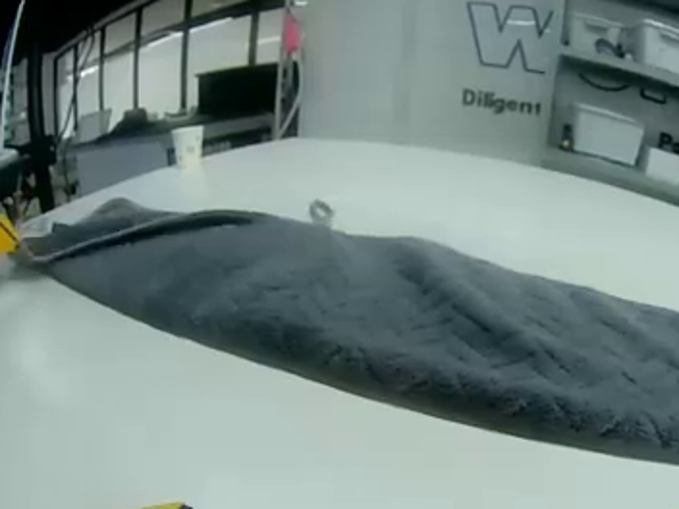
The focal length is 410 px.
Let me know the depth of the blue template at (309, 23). The camera can't see the blue template from here.
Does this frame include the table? Yes.
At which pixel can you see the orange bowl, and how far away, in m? I don't see an orange bowl.
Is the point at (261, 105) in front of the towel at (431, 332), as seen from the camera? No.
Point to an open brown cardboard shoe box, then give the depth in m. No open brown cardboard shoe box in view, so I can't say.
